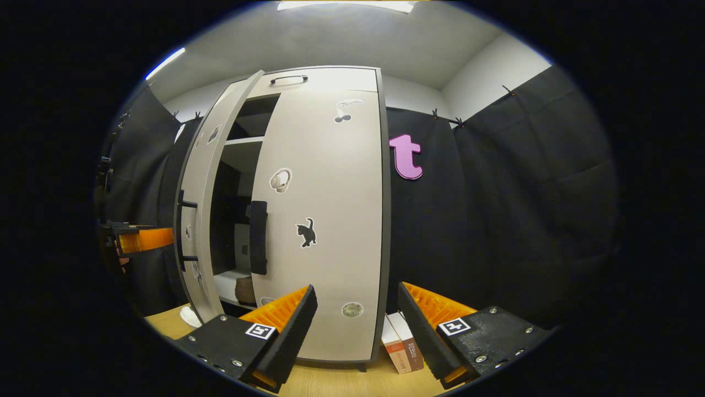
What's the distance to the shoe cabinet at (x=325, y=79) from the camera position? 37.2 cm from the camera.
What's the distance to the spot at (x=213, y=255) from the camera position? 45.5 cm from the camera.
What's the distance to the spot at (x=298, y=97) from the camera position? 35.1 cm from the camera.
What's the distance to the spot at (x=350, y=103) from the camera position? 35.2 cm from the camera.
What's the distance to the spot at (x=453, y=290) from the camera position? 69.9 cm from the camera.
